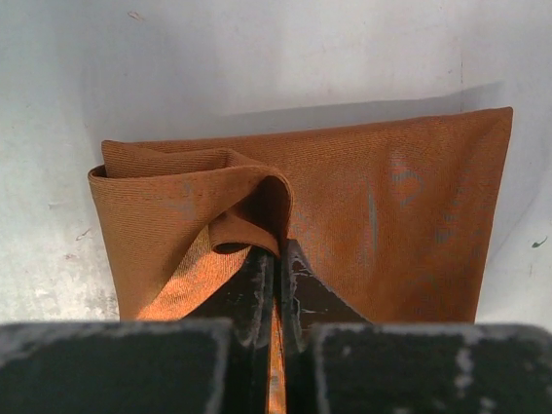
Looking through the camera, pixel (483, 176) is about 195mm away.
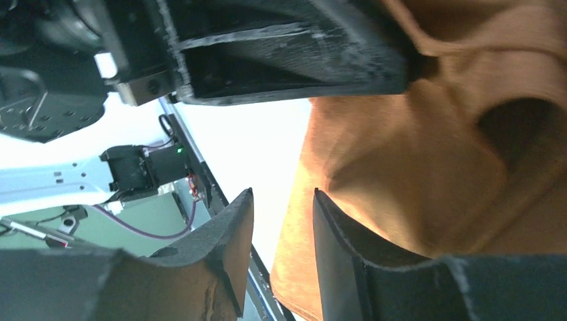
Looking through the camera, pixel (442, 153) is about 94mm away.
